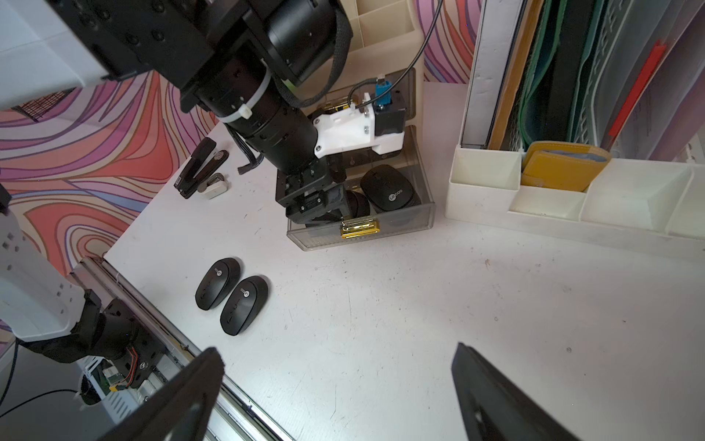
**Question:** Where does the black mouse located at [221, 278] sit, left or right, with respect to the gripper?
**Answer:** left

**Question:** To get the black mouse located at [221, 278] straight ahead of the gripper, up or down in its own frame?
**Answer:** down

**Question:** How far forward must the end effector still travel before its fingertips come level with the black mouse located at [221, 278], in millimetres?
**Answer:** 305 millimetres

